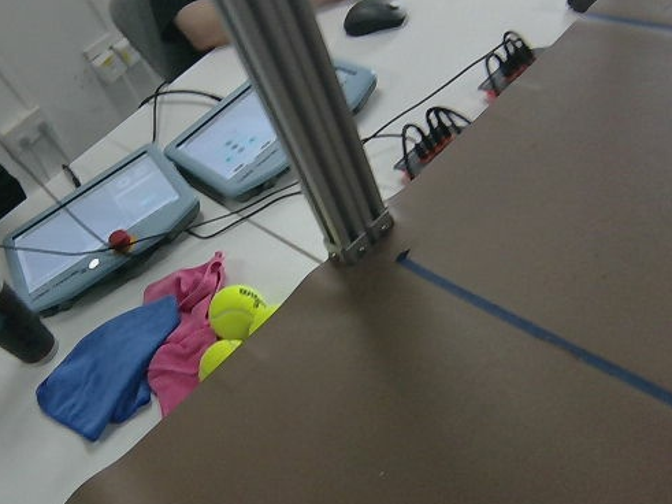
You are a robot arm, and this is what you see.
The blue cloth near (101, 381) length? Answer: Approx. 0.195 m
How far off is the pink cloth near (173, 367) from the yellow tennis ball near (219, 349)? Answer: Approx. 0.090 m
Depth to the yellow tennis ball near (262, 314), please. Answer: Approx. 0.694 m
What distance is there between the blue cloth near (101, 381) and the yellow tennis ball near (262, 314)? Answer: Approx. 0.228 m
